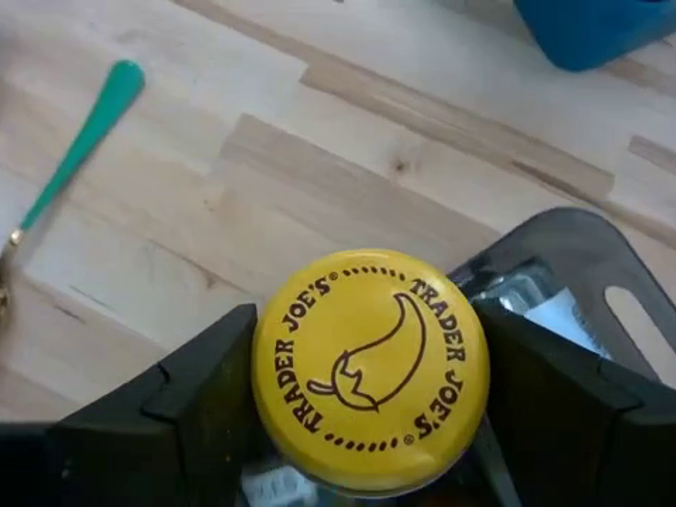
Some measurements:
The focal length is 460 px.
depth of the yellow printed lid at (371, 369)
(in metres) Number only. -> 0.090
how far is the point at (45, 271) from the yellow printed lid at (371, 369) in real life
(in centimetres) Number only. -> 22.0
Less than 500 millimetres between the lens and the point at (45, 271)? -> yes
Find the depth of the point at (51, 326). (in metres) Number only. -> 0.236
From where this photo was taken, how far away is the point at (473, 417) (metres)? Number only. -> 0.089
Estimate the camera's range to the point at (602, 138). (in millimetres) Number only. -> 260
